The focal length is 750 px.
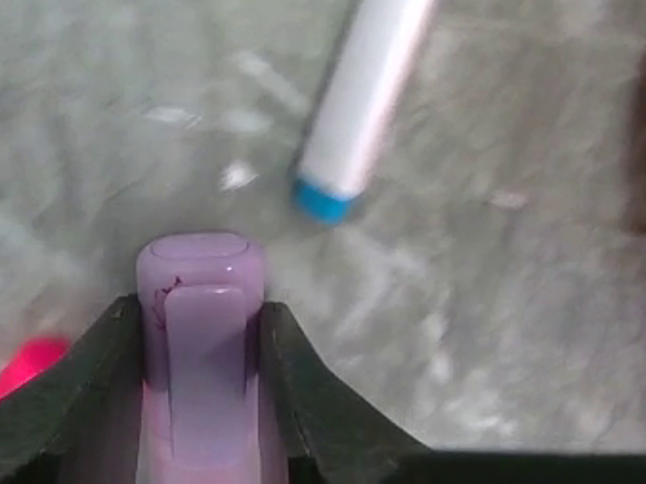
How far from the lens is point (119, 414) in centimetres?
10.7

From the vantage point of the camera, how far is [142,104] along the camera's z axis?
133 millimetres

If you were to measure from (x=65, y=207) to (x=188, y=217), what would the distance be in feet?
0.077

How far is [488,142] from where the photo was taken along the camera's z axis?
0.152m

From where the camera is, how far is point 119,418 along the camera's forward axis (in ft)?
0.352

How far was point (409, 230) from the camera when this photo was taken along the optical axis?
0.513ft

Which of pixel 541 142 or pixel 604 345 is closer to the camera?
pixel 541 142

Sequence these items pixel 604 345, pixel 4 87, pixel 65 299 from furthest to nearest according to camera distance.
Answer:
pixel 604 345 > pixel 65 299 > pixel 4 87

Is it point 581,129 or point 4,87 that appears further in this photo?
point 581,129

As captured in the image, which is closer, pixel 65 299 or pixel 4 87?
pixel 4 87

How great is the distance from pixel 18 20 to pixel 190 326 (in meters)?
0.062

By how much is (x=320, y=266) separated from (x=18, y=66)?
0.231 feet

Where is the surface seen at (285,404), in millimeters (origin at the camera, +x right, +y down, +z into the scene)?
(-5, 20, 93)

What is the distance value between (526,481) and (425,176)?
120mm

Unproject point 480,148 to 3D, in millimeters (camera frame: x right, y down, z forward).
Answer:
(30, -18, 152)

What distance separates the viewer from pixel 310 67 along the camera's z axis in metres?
0.137

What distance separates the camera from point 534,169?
0.513 ft

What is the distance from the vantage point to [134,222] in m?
0.143

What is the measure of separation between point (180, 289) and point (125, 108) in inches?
1.36

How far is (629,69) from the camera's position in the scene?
5.95 inches

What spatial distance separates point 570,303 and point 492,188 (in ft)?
0.117

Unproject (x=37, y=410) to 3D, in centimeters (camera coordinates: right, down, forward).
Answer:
(-3.4, 2.0, 8.7)

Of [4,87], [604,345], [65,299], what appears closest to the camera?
[4,87]
